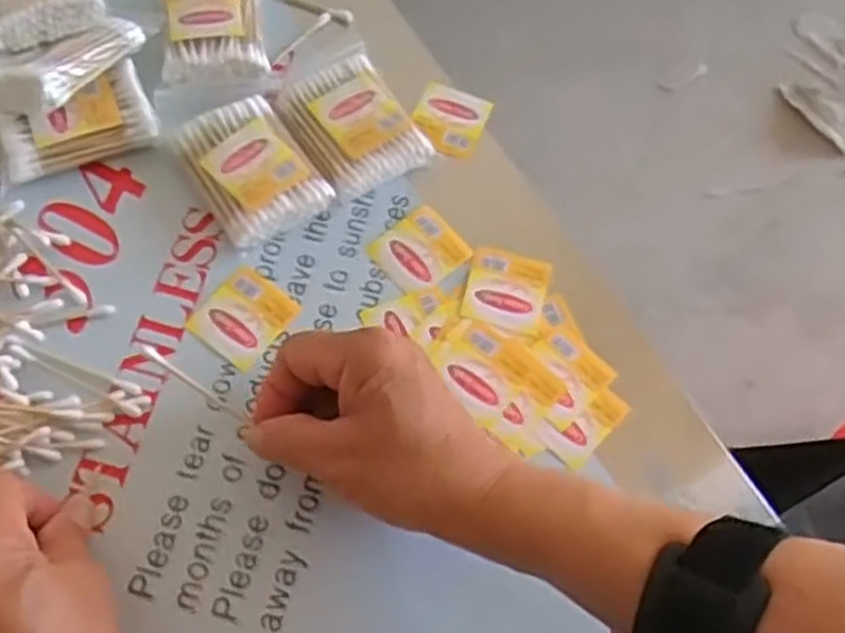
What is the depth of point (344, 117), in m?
0.452
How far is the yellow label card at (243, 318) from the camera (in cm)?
41.6
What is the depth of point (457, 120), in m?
0.472
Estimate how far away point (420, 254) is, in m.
0.436
